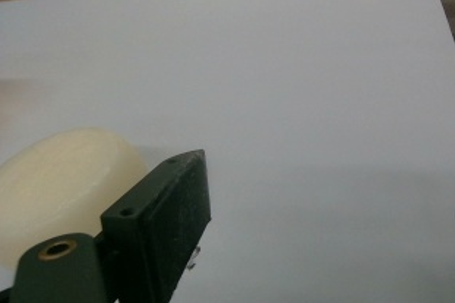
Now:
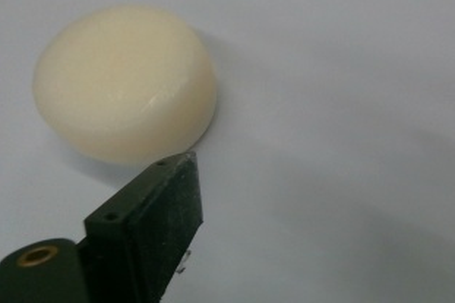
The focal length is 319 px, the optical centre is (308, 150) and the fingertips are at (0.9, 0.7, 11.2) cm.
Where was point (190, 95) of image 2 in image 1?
[115, 183]
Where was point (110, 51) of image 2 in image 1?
[41, 167]
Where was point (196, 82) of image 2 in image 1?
[120, 169]
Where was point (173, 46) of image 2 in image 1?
[99, 148]
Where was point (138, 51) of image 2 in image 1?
[66, 160]
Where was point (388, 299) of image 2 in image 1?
out of view
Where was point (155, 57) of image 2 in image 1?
[82, 160]
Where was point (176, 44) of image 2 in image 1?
[102, 146]
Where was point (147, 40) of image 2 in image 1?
[76, 149]
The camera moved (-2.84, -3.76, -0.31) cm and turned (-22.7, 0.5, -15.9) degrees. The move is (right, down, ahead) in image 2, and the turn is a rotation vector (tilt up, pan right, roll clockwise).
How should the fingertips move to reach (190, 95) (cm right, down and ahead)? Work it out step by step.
In image 1: (115, 183)
Lens distortion: small
Corrected for the turn = (115, 183) rotated by (22.7, -0.5, 15.9) degrees = (113, -6)
Shift in y = -6 - 95 = -101 px
Pixels from centre = -6 - 150 = -156 px
Depth = (focal length * move down - pixels from centre * move ahead) / shift = (319 * (-3.76) - (-156) * (-0.31)) / (-101) = (-1199.44 - 48.36) / (-101) = -1247.8 / (-101) = 12.4 cm
Right of the camera = (x - centre x) * depth / focal length = (190 - 308) * 12.4 / 319 = -4.6 cm
Down from the camera = (y - centre y) * depth / focal length = (95 - 150) * 12.4 / 319 = -2.1 cm
From the fingertips = (right, down, depth) - fingertips = (-4.6, -2.1, 12.4) - (0.9, 0.7, 11.2) = (-5.5, -2.8, 1.2) cm
Would the fingertips close on that exact spot? no
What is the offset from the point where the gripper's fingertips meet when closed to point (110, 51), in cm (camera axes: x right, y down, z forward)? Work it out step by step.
In image 1: (41, 167)
Lens distortion: small
Corrected for the turn = (41, 167) rotated by (22.7, -0.5, 15.9) degrees = (31, -49)
Shift in y = -49 - 51 = -100 px
Pixels from centre = -49 - 150 = -199 px
Depth = (focal length * move down - pixels from centre * move ahead) / shift = (319 * (-3.76) - (-199) * (-0.31)) / (-100) = (-1199.44 - 61.69) / (-100) = -1261.13 / (-100) = 12.6 cm
Right of the camera = (x - centre x) * depth / focal length = (110 - 308) * 12.6 / 319 = -7.8 cm
Down from the camera = (y - centre y) * depth / focal length = (51 - 150) * 12.6 / 319 = -3.9 cm
From the fingertips = (right, down, depth) - fingertips = (-7.8, -3.9, 12.6) - (0.9, 0.7, 11.2) = (-8.7, -4.6, 1.4) cm
Would the fingertips close on that exact spot? no
